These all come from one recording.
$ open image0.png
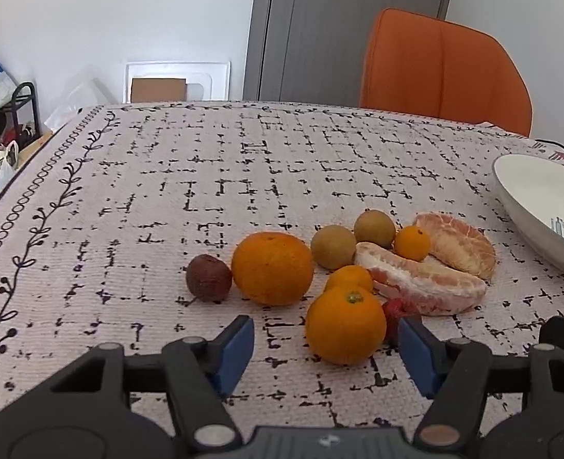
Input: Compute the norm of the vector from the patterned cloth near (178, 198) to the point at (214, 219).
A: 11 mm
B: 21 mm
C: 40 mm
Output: C
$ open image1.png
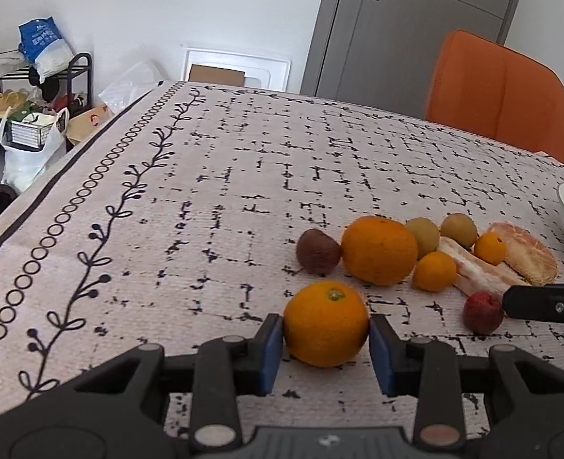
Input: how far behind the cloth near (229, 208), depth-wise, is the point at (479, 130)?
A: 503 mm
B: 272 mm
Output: A
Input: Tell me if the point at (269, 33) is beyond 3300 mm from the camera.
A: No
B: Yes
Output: A
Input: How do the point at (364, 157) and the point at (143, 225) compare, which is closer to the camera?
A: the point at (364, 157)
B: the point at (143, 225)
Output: B
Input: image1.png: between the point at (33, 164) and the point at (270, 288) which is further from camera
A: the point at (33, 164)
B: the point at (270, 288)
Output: A
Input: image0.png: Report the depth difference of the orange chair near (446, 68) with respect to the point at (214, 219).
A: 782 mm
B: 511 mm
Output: B
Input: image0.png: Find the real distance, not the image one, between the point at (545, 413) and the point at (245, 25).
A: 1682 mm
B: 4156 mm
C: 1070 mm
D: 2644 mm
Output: A
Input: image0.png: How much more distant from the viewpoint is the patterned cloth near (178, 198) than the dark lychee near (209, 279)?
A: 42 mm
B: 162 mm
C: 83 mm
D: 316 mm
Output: C
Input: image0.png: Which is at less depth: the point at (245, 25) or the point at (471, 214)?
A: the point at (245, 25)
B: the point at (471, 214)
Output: B
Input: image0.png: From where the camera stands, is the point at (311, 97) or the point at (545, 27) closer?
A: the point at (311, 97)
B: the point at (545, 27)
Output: B
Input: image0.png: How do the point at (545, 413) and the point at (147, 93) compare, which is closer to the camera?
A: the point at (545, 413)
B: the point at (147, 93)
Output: A
